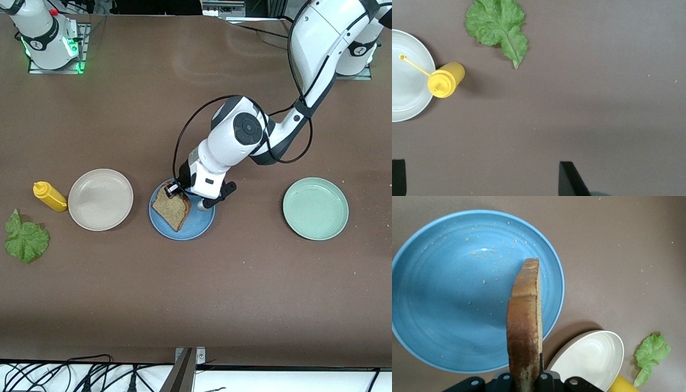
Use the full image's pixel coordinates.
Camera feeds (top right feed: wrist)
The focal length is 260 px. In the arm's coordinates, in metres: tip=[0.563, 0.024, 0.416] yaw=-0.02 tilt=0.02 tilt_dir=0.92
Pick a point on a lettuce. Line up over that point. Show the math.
Lettuce: at (497, 23)
Where the gripper would land: (493, 79)
Offset right in the image: about 0.011 m
Offset up in the image: about 0.121 m
Image right, in the arm's axes = (cos(yaw), sin(yaw)) = (cos(-0.02), sin(-0.02)) = (1.000, -0.020)
Image up, in the arm's axes = (-sin(yaw), cos(yaw)) = (0.020, 1.000)
Move = offset right * image right + offset up * image up = 0.011 * (1.000, -0.020) + 0.121 * (0.020, 1.000) = (0.013, 0.121) m
New position = tip + move = (0.563, 0.024) + (0.013, 0.121) = (0.576, 0.145) m
Distance to move = sqrt(0.013^2 + 0.121^2) = 0.122 m
Lined up already (within 0.02 m)? 0.122 >= 0.02, so no
